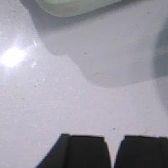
(1) Estimate depth: pixel (86, 159).
a. 5.6 cm
b. 10.2 cm
c. 18.7 cm
Solution: b
(2) Give the depth of pixel (106, 134) relative to the camera.
a. 35.6 cm
b. 22.7 cm
c. 55.8 cm
d. 87.5 cm
Solution: a
(3) What's the depth to pixel (154, 140)?
a. 10.9 cm
b. 19.4 cm
Solution: a
